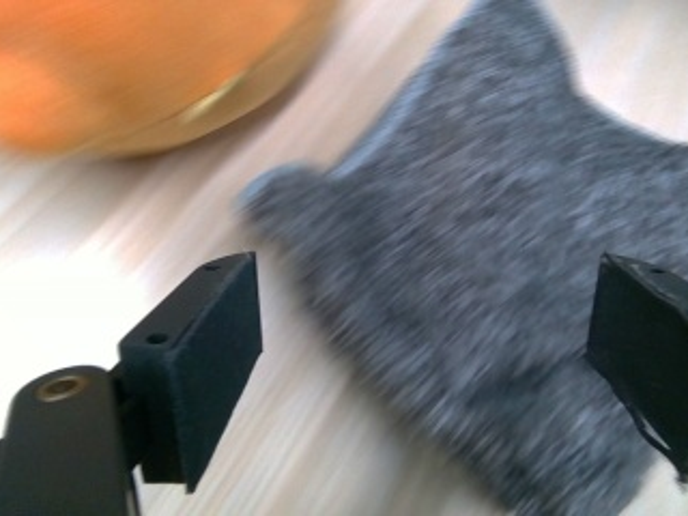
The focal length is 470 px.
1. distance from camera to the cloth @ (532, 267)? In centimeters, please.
14.9 cm.
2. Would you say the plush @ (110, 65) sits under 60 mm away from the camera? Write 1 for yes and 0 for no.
0
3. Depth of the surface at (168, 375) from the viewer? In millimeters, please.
69 mm.
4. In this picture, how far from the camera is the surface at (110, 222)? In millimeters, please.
162 mm.
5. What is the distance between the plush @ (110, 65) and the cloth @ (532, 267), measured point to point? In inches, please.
5.2 in.
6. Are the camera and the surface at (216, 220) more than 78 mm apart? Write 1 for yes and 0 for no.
1
